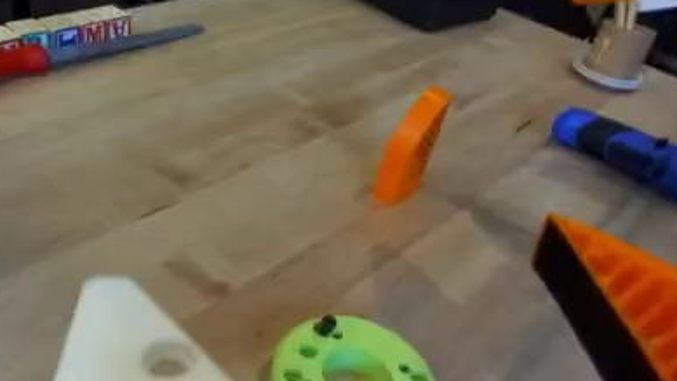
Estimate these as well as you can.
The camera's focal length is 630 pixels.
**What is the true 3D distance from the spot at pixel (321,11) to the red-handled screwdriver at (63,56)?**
37.3 cm.

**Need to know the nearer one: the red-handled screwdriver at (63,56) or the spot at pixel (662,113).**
The red-handled screwdriver at (63,56).

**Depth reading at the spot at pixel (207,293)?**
38.6 cm.

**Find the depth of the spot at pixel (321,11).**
84.1 cm.

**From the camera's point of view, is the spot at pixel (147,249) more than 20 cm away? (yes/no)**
Yes.

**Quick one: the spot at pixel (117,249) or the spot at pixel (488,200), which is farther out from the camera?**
The spot at pixel (488,200).

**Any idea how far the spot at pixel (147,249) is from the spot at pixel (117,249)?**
1.9 cm.

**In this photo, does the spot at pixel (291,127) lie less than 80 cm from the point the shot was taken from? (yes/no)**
Yes.

